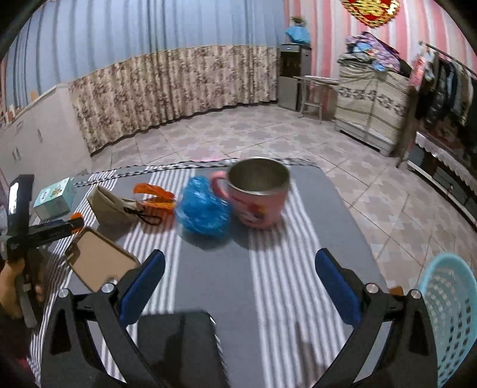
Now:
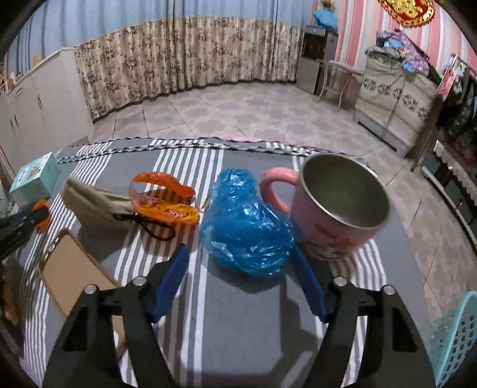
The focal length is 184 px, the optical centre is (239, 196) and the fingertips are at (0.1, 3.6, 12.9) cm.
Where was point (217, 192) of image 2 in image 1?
[185, 190]
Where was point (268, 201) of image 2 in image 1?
[216, 192]
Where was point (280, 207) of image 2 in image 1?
[223, 195]
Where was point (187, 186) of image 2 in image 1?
[170, 193]
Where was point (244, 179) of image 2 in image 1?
[201, 181]
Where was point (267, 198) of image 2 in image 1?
[215, 191]
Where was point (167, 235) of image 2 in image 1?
[157, 222]
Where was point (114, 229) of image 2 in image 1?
[123, 223]
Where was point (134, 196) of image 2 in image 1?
[137, 200]
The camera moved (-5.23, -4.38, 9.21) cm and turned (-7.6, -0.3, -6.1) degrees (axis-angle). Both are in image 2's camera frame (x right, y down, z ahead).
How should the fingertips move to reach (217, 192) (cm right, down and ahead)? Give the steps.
Match in image 1: (185, 190)
Lens distortion: small
Corrected for the turn = (185, 190) rotated by (7.6, 0.3, 6.1) degrees = (187, 160)
Shift in y = 160 - 192 = -32 px
Pixels from centre = 160 - 196 = -36 px
Depth = (focal length * move down - pixels from centre * move ahead) / shift = (184 * (-4.38) - (-36) * 9.21) / (-32) = (-805.92 - (-331.56)) / (-32) = -474.36 / (-32) = 14.8 cm
Right of the camera = (x - centre x) * depth / focal length = (217 - 239) * 14.8 / 184 = -1.8 cm
Down from the camera = (y - centre y) * depth / focal length = (192 - 196) * 14.8 / 184 = -0.3 cm
From the fingertips = (right, down, depth) - fingertips = (-1.8, -0.3, 14.8) - (0.1, 3.6, 12.9) = (-1.9, -3.9, 1.9) cm
Between the fingers? no
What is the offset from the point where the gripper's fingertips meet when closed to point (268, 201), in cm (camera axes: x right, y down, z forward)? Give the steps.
Match in image 1: (216, 192)
Lens distortion: small
Corrected for the turn = (216, 192) rotated by (7.6, 0.3, 6.1) degrees = (219, 165)
Shift in x = 219 - 268 = -49 px
Pixels from centre = 219 - 239 = -20 px
Depth = (focal length * move right - pixels from centre * move ahead) / shift = (184 * (-5.23) - (-20) * 9.21) / (-49) = (-962.32 - (-184.2)) / (-49) = -778.12 / (-49) = 15.9 cm
Right of the camera = (x - centre x) * depth / focal length = (268 - 239) * 15.9 / 184 = 2.5 cm
Down from the camera = (y - centre y) * depth / focal length = (201 - 196) * 15.9 / 184 = 0.4 cm
From the fingertips = (right, down, depth) - fingertips = (2.5, 0.4, 15.9) - (0.1, 3.6, 12.9) = (2.4, -3.2, 3.0) cm
Between the fingers? no
